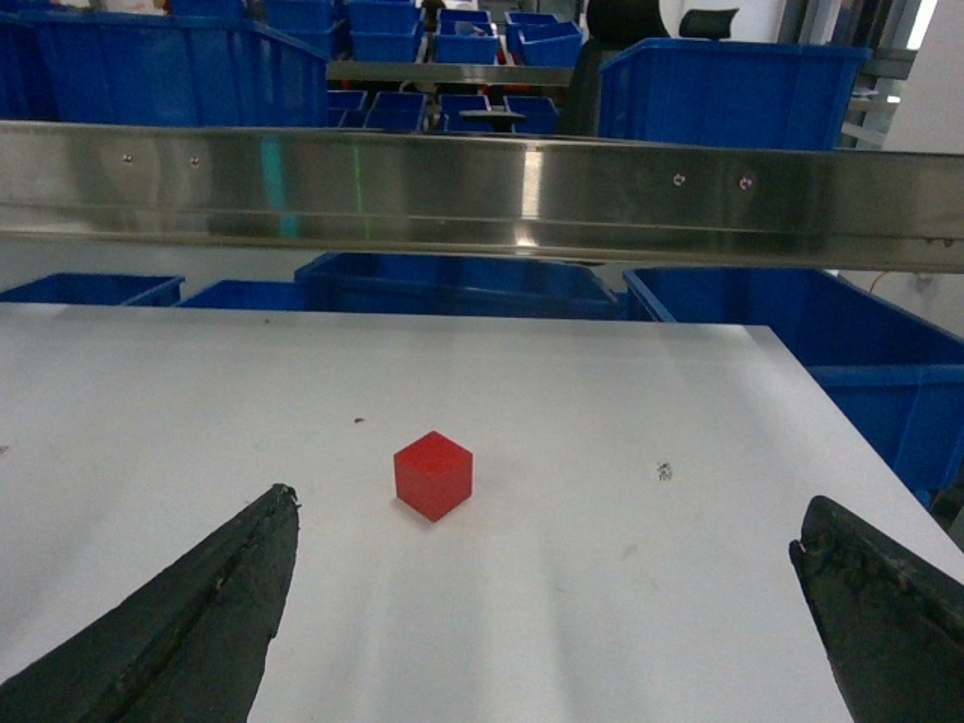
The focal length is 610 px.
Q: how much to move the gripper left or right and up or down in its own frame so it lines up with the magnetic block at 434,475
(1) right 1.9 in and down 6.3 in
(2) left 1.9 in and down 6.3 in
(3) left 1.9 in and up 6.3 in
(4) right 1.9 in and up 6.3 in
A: 2
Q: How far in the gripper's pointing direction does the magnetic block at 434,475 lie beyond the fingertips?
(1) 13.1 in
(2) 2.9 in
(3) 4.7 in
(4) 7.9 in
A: 4
